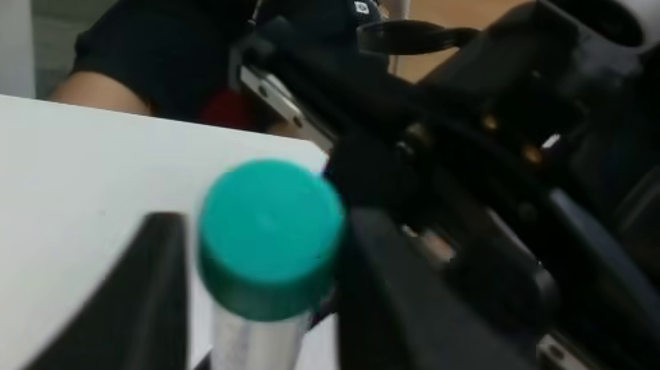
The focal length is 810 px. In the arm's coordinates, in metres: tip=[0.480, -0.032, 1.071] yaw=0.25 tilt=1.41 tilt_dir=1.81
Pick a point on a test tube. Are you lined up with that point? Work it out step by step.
Test tube: at (271, 218)
Going straight down, the gripper lands at: (266, 270)
Offset right in the picture ≈ -0.001 m
Offset up in the picture ≈ -0.003 m
Picture right, in the arm's axes = (cos(yaw), sin(yaw)) = (cos(0.25), sin(0.25)) = (0.969, 0.247)
Picture up, in the arm's axes = (-sin(yaw), cos(yaw)) = (-0.247, 0.969)
Move = offset right × picture right + offset up × picture up = -0.001 × (0.969, 0.247) + (-0.003) × (-0.247, 0.969) = (0.000, -0.003) m
New position = tip + move = (0.480, -0.032) + (0.000, -0.003) = (0.480, -0.035) m
Distance to move = √(0.000² + (-0.003)²) = 0.003 m
Lined up (within 0.02 m)? 0.003 < 0.02, so yes
